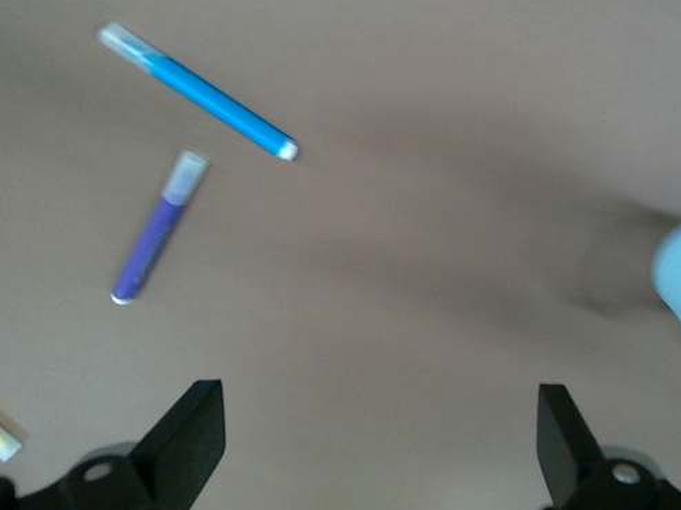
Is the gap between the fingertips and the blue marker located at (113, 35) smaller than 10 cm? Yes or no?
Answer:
no
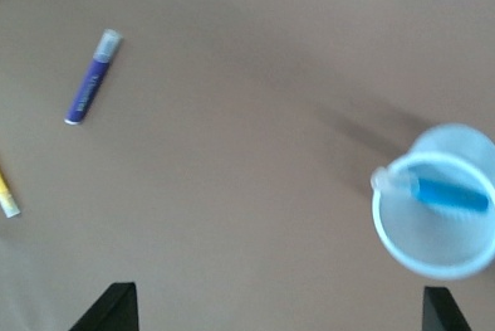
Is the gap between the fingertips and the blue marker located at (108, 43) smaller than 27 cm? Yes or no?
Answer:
no
